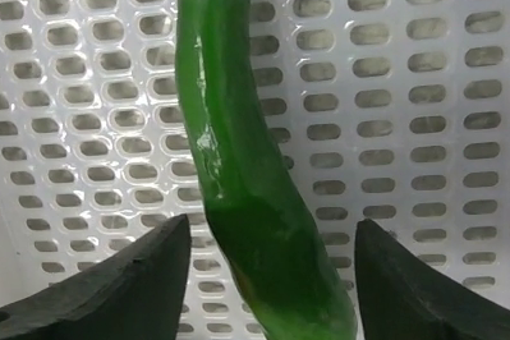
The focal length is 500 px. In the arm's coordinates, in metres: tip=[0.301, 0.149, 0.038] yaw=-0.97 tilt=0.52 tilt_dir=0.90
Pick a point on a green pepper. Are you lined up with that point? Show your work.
Green pepper: at (203, 119)
Spot straight below the gripper: (269, 229)
Error right in the picture ≈ -0.015 m
Error up in the picture ≈ 0.035 m
Picture right, in the arm's axes = (cos(yaw), sin(yaw)) = (cos(-0.97), sin(-0.97)) = (0.565, -0.825)
Picture up, in the arm's axes = (-sin(yaw), cos(yaw)) = (0.825, 0.565)
Move = error right × picture right + error up × picture up = -0.015 × (0.565, -0.825) + 0.035 × (0.825, 0.565) = (0.020, 0.032) m
New position = tip + move = (0.301, 0.149) + (0.020, 0.032) = (0.321, 0.181) m
Length of the move = √(0.020² + 0.032²) = 0.038 m
Lined up (within 0.02 m)? 0.038 ≥ 0.02, so no
